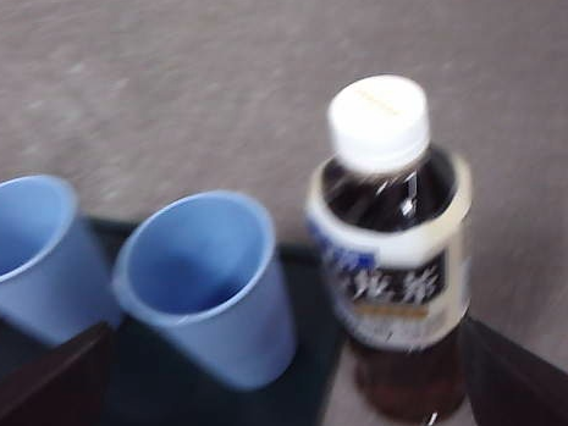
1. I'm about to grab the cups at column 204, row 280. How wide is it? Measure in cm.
Somewhere near 11.0cm.
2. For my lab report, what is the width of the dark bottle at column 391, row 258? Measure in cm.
Somewhere near 5.3cm.
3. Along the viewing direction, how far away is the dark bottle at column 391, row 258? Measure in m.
The dark bottle at column 391, row 258 sits about 0.189m away.
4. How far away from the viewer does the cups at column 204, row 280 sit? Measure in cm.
Close to 34.2cm.
